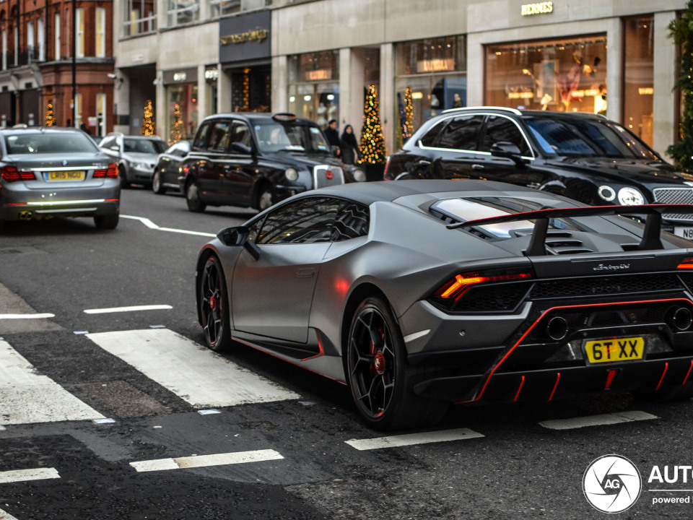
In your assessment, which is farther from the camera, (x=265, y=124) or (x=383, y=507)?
(x=265, y=124)

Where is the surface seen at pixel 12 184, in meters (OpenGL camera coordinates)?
(-4.95, 1.12, -15.86)

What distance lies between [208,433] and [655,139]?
20860 mm

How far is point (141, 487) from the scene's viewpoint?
15.2 ft

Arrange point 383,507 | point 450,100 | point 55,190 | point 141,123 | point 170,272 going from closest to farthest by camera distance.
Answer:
point 383,507 < point 170,272 < point 55,190 < point 450,100 < point 141,123

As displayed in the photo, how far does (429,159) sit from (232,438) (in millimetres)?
8931

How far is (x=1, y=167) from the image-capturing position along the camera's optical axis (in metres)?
16.0

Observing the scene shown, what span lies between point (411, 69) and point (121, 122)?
89.3 ft

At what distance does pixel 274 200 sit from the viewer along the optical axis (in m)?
19.2

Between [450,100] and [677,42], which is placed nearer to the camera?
[677,42]

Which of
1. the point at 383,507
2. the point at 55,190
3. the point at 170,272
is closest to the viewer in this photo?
the point at 383,507

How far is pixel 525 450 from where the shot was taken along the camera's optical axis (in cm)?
523

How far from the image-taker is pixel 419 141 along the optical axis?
1449 cm

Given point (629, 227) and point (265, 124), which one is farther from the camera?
point (265, 124)

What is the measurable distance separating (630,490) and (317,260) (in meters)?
2.43

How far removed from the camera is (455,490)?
15.1 ft

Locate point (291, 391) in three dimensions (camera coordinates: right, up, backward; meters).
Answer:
(-0.34, -0.81, -6.61)

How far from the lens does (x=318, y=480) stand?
4754 millimetres

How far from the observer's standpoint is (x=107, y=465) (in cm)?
501

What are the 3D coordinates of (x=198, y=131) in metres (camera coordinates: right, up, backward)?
(-2.99, 2.61, -21.67)

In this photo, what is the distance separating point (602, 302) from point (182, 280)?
7.03 metres

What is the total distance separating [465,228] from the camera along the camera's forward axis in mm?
5680

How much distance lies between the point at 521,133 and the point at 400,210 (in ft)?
23.3
